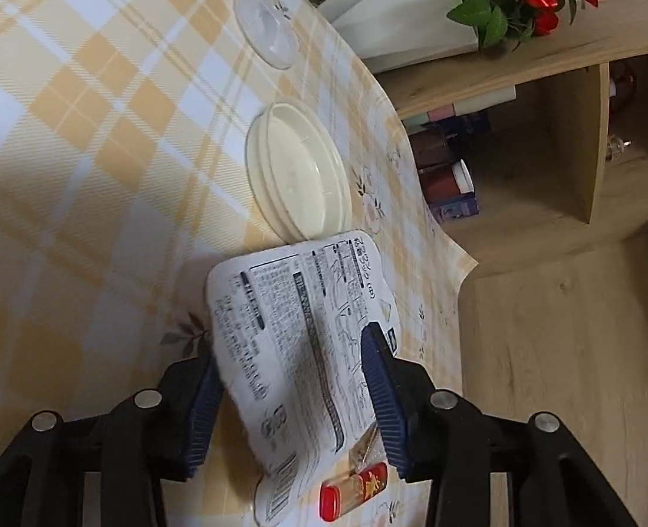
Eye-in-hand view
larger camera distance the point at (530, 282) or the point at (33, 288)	point at (530, 282)
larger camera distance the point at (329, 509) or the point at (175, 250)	point at (329, 509)
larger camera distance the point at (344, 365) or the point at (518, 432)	point at (344, 365)
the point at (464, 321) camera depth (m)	0.813
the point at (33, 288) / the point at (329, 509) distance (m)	0.180
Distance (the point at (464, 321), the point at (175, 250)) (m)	0.805
